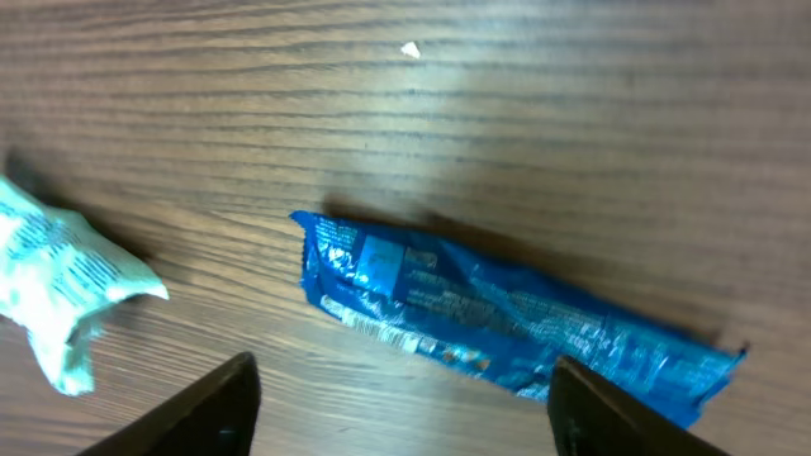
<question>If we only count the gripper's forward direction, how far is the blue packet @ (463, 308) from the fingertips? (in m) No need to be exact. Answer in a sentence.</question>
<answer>The gripper's remaining advance to be level with the blue packet @ (463, 308) is 0.07 m.</answer>
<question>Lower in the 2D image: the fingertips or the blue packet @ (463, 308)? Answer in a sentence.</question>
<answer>In the 2D image, the fingertips appear lower than the blue packet @ (463, 308).</answer>
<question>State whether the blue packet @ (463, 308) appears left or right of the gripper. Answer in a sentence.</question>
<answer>To bring the tool in line with the blue packet @ (463, 308), nudge it right.</answer>
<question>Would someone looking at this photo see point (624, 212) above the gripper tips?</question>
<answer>Yes.</answer>
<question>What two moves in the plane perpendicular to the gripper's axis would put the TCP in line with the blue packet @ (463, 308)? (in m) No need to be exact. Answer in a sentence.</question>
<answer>The in-plane displacement from the gripper axis to the blue packet @ (463, 308) amounts to 0.02 m right and 0.03 m down.</answer>
